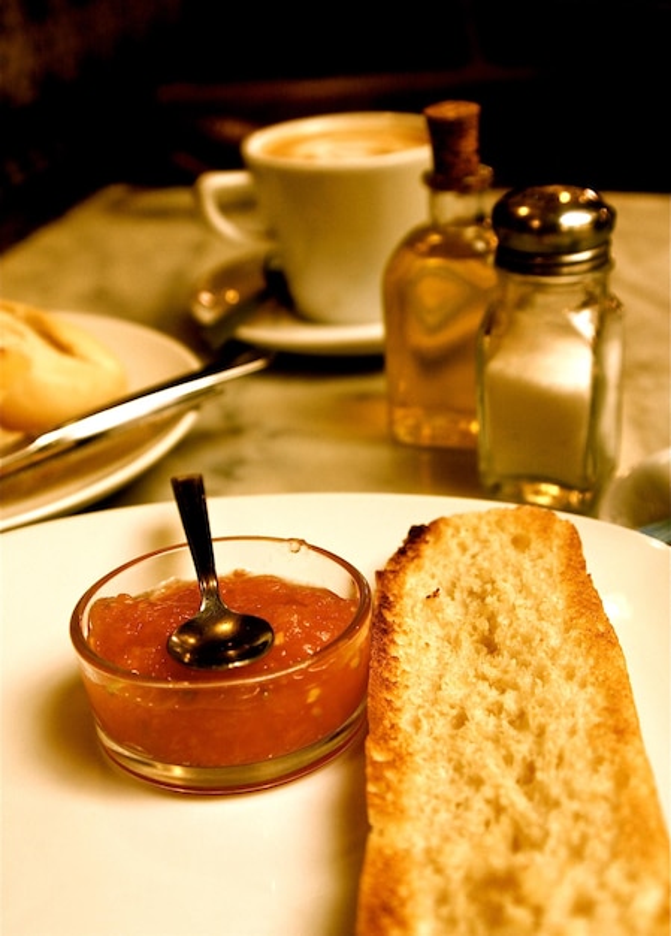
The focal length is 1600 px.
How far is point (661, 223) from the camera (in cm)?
78.9
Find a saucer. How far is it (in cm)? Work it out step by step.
Pixel: (278, 317)
Endpoints: (195, 287), (380, 353)
Size in pixels = sqrt((380 - 195)**2 + (353 - 287)**2) = 196 px
Actual size ~ 7.9 cm
Distance = focal length * actual size / size in pixels = 1600 * 7.9 / 196 = 64.5 cm
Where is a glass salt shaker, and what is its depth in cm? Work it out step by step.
Pixel: (552, 353)
Endpoints: (546, 506), (555, 186)
Size in pixels = sqrt((555 - 546)**2 + (506 - 186)**2) = 320 px
Actual size ~ 10.1 cm
Distance = focal length * actual size / size in pixels = 1600 * 10.1 / 320 = 50.5 cm
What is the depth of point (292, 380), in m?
0.636
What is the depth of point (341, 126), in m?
0.683
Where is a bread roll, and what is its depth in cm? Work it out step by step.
Pixel: (505, 743)
Endpoints: (472, 513), (532, 935)
Size in pixels = sqrt((532 - 472)**2 + (935 - 513)**2) = 426 px
Actual size ~ 10.5 cm
Distance = focal length * actual size / size in pixels = 1600 * 10.5 / 426 = 39.4 cm
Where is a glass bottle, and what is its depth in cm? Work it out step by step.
Pixel: (440, 292)
Endpoints: (425, 444), (461, 103)
Size in pixels = sqrt((461 - 425)**2 + (444 - 103)**2) = 343 px
Actual size ~ 11.7 cm
Distance = focal length * actual size / size in pixels = 1600 * 11.7 / 343 = 54.6 cm
